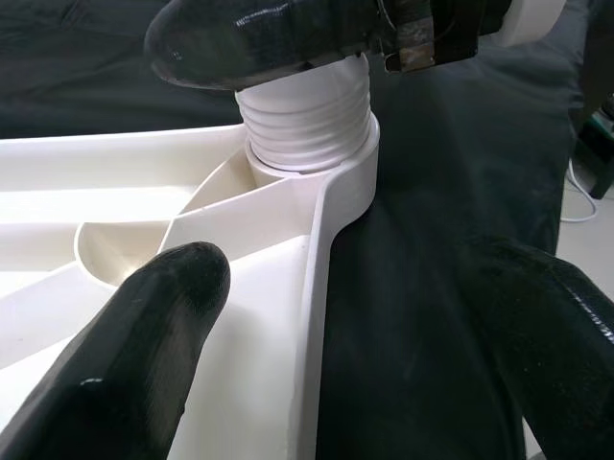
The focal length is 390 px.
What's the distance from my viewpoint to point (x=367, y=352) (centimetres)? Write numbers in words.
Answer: Thirteen centimetres.
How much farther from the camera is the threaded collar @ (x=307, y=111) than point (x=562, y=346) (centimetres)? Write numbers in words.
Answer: Seven centimetres.
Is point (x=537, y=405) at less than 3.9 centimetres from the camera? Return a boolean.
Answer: False
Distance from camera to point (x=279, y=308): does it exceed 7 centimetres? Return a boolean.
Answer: True
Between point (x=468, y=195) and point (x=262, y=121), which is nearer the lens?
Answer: Point (x=262, y=121).
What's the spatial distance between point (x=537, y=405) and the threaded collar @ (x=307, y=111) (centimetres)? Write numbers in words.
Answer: Ten centimetres.
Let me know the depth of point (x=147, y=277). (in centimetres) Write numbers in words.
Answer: Seven centimetres.
